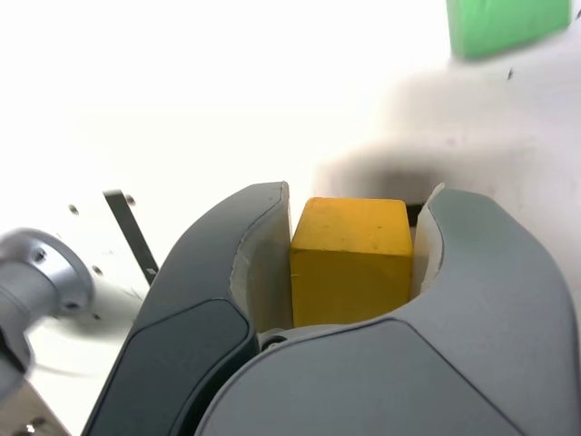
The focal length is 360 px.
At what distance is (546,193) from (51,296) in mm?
413

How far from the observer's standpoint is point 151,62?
0.236m

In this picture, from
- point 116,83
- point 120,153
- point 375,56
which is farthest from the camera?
point 120,153

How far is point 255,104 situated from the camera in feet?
0.763

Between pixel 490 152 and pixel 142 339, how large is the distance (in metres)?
0.218

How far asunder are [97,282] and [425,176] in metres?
0.321

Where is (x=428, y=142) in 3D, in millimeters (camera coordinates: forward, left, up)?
(218, -87, 47)

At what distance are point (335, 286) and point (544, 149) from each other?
0.569ft

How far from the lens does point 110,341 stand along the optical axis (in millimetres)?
397

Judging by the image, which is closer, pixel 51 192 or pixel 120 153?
pixel 120 153

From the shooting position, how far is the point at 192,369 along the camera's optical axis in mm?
62

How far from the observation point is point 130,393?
2.34 inches

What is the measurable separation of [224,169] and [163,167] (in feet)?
0.166

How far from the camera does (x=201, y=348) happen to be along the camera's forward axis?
0.065 meters

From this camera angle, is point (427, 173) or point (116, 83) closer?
point (427, 173)

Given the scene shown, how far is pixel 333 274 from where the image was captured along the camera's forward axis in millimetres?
113

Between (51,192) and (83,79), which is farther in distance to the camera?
(51,192)

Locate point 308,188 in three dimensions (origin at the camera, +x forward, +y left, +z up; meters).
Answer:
(0.252, -0.015, 0.021)

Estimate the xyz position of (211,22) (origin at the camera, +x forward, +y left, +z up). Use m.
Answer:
(0.215, 0.046, 0.120)

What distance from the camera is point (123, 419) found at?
56mm

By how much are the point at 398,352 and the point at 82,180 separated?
0.313 m

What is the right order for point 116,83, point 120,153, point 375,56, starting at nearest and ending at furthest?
point 375,56, point 116,83, point 120,153

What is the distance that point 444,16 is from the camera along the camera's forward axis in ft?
0.612
